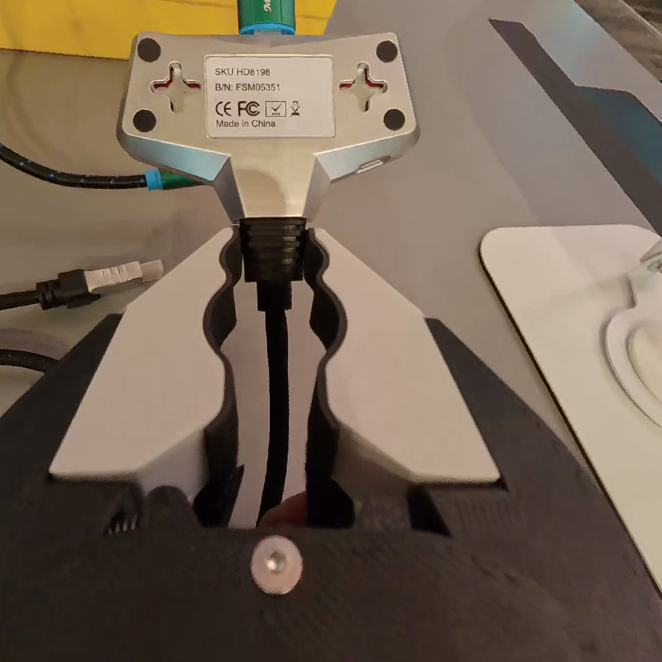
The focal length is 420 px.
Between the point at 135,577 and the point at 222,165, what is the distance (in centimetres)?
11.7

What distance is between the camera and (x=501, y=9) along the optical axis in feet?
1.685

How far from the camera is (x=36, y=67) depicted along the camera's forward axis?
0.258 metres

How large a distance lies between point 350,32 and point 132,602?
1.614ft

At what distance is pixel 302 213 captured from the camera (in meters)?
0.135

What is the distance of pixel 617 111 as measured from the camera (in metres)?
0.447

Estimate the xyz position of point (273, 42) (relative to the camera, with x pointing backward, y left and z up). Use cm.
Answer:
(-12.9, 2.0, 9.7)

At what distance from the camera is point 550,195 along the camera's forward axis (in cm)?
34.7

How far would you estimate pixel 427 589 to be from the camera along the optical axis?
5.4cm

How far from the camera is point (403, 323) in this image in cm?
9.6

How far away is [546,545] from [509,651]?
1.7 cm

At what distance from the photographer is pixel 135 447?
0.217 ft

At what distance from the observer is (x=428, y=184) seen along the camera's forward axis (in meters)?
0.314

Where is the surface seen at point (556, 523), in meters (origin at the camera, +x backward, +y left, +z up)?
(-0.067, -0.029, -0.025)

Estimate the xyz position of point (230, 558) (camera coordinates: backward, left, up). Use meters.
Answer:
(-0.053, 0.013, -0.026)

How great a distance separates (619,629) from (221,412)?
0.056 m
